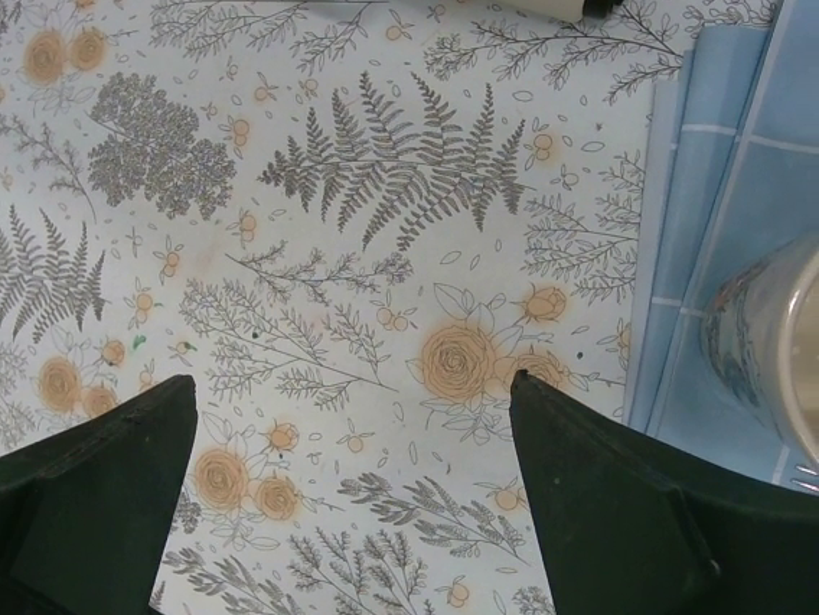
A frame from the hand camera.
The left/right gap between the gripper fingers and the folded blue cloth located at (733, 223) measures 175 millimeters to the right.
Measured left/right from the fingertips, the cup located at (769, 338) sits 112 millimeters to the right.
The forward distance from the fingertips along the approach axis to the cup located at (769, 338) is 12 millimeters.
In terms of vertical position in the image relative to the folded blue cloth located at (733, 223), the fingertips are further down.
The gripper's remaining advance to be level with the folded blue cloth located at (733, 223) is 120 millimeters.
